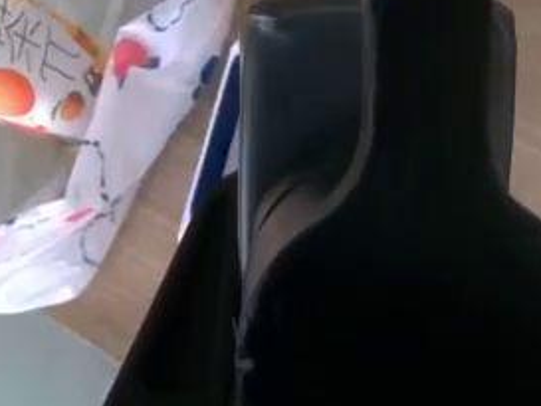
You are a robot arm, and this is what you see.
### What depth does the camera see the surface at (199, 92) at?
(A) 650 millimeters
(B) 350 millimeters
(C) 188 millimeters
(D) 1209 millimeters
B

### Of the surface at (102, 288) and the surface at (193, 56), which has the smaller depth?
(A) the surface at (193, 56)
(B) the surface at (102, 288)
A

### What is the distance between the camera and the surface at (175, 92)?
(A) 209 millimeters
(B) 332 millimeters
(C) 131 millimeters
(D) 529 millimeters
B

### Give me the depth of the surface at (115, 131).
(A) 320 millimeters
(B) 171 millimeters
(C) 92 millimeters
(D) 49 millimeters
A

### Depth of the surface at (60, 125) from the viewer?
(A) 357 millimeters
(B) 209 millimeters
A

